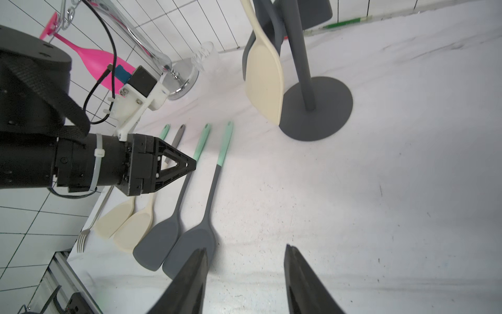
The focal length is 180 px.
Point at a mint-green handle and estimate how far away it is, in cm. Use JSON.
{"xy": [229, 129], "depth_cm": 42.2}
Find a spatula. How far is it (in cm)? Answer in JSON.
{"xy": [199, 238], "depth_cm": 33.2}
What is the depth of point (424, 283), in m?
0.200
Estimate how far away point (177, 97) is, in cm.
57.7
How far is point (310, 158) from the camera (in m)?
0.312
